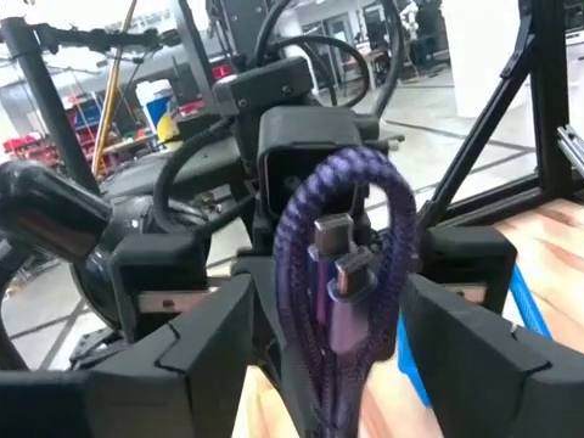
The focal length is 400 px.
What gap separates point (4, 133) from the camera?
3985mm

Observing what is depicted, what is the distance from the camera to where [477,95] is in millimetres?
3612

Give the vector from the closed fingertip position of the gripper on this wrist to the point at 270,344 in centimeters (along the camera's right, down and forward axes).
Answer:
(-2.0, 3.6, 6.5)

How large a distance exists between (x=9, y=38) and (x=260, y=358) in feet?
2.976

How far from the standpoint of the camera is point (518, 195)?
0.589 m

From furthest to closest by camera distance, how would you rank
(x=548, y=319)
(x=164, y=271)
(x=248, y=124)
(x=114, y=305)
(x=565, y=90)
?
(x=565, y=90), (x=548, y=319), (x=114, y=305), (x=248, y=124), (x=164, y=271)

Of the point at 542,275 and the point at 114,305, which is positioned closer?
the point at 114,305

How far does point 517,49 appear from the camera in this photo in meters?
0.508

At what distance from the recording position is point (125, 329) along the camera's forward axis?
0.183 metres

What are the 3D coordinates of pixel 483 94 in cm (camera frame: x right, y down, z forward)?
(174.9, -113.7, 357.9)

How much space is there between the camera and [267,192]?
0.610 feet

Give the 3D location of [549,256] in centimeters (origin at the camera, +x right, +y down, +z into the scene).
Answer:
(30.8, 4.4, 46.6)

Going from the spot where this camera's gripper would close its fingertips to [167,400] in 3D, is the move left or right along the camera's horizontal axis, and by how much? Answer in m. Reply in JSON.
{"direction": "left", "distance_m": 0.026}

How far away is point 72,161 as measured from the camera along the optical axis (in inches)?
33.35

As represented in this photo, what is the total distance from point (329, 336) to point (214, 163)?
85.9 centimetres

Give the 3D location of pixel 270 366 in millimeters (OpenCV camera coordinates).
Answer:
(-9, 65, 173)

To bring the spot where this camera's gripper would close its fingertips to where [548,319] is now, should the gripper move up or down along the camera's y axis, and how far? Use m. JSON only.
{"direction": "down", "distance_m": 0.077}

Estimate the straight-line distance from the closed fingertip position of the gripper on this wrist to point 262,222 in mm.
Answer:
94

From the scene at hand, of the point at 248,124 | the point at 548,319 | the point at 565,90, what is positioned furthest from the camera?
the point at 565,90

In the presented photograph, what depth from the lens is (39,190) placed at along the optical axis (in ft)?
0.884

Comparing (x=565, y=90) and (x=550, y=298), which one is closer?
(x=550, y=298)

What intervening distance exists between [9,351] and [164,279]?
10.22 inches

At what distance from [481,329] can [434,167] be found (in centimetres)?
303.0

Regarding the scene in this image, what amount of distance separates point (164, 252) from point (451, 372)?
0.129m

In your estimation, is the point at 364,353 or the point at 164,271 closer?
the point at 364,353

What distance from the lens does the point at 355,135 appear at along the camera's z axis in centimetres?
17.4

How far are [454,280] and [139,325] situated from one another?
0.495ft
